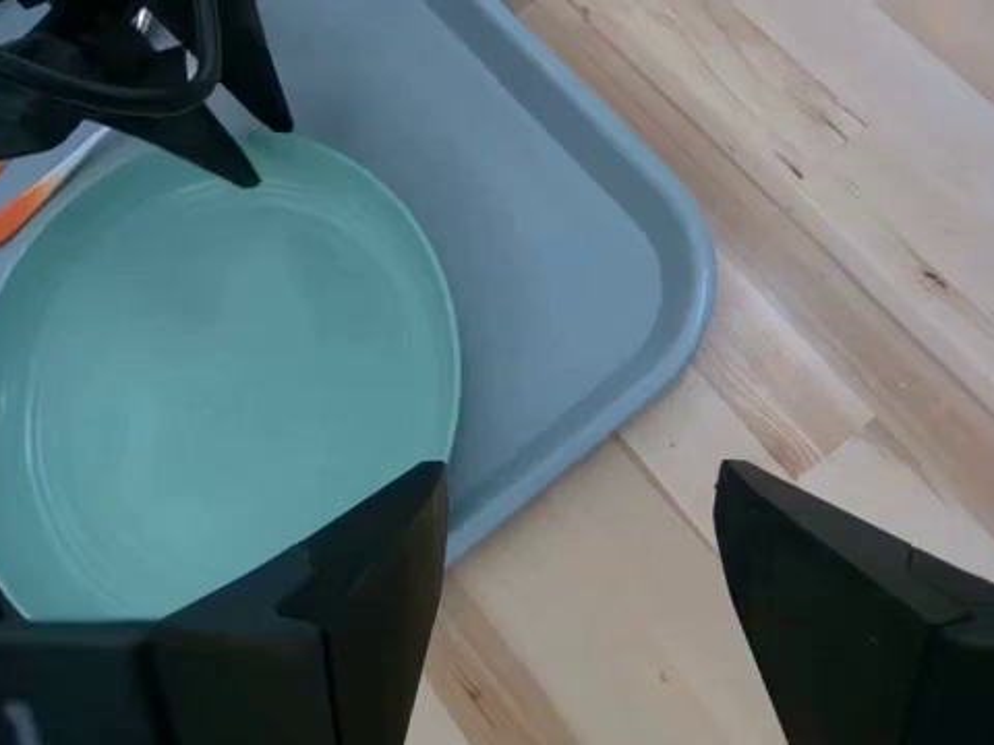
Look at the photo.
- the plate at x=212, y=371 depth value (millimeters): 333
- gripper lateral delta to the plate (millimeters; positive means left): 165
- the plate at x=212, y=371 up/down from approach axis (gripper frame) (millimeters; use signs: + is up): -59
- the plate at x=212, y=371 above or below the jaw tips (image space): above
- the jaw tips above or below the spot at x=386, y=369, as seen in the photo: below
